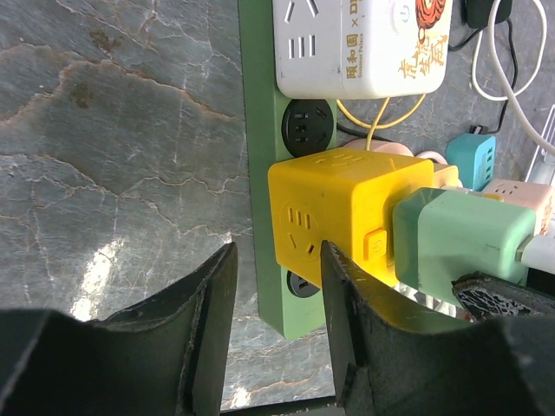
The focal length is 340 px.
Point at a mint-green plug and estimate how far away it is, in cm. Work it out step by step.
Position in the image: (460, 243)
Edges: (395, 239), (515, 256)
Span in the image = sqrt((515 - 395)**2 + (256 - 239)**2) = 121 px
Real span ~ 4.4 cm
Distance = focal length * real span / span in the image = 340 * 4.4 / 121 = 12.4 cm
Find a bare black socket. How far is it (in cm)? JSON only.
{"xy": [308, 129], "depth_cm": 18.5}
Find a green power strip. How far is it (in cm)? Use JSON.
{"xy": [261, 130], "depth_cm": 18.6}
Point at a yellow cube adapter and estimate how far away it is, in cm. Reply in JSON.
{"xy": [334, 217], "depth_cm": 14.4}
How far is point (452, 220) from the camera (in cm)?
11.9
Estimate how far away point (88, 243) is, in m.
0.16
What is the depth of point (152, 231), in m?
0.17
